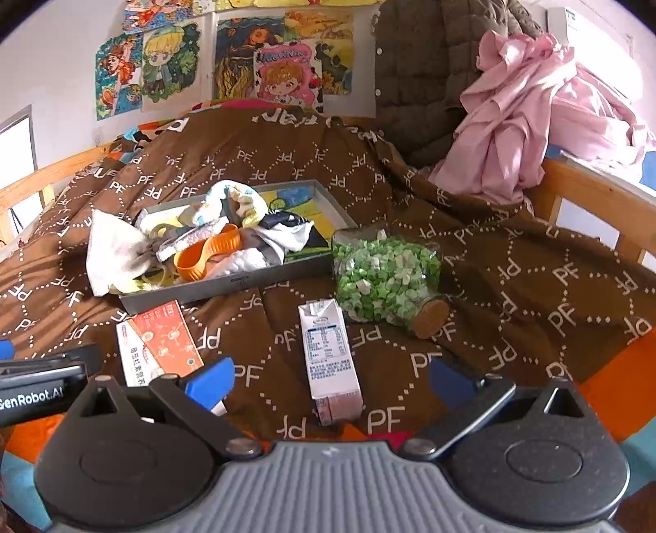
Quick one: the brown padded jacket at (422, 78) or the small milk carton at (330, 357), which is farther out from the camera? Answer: The brown padded jacket
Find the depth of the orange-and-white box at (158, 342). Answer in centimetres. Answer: 25.7 cm
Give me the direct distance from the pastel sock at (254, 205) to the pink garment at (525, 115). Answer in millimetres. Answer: 460 mm
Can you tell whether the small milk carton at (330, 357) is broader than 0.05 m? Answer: No
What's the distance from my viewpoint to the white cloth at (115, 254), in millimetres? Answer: 343 mm
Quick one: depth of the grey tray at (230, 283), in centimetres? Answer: 37.5 cm
